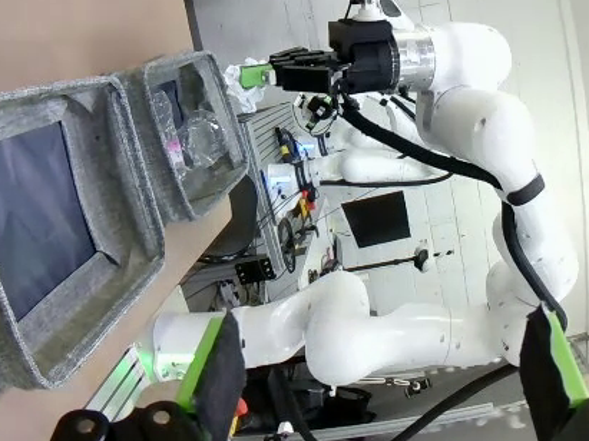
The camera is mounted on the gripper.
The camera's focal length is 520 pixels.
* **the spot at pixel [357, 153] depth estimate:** 198.5cm.
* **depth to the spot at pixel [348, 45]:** 56.1cm.
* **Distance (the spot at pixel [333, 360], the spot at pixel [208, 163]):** 40.2cm.
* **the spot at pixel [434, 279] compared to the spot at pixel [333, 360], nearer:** The spot at pixel [333, 360].
